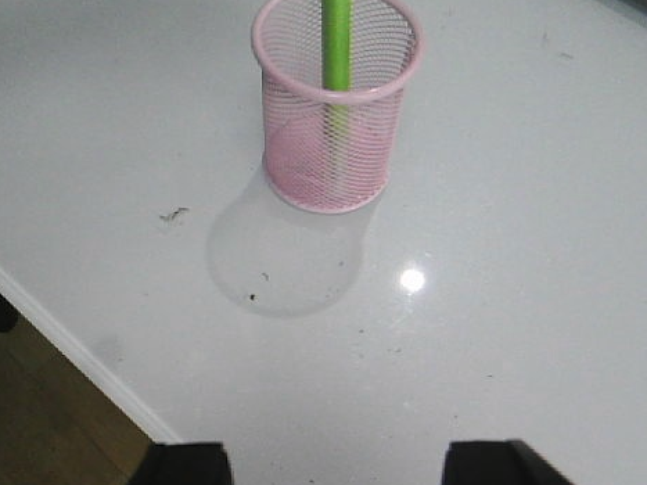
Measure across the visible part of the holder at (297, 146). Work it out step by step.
Real size ≈ 7.4 cm
Edges: (262, 104), (401, 104)
Apparent size = 401 - 262 = 139 px
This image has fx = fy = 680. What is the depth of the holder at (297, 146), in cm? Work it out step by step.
Distance from the camera = focal length · real size / apparent size = 680 · 7.4 / 139 = 36.2 cm
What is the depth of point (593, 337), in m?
0.391
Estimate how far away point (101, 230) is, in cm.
40.7
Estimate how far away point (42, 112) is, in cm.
44.9
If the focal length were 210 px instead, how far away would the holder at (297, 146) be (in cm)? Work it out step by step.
Distance from the camera = focal length · real size / apparent size = 210 · 7.4 / 139 = 11.2 cm
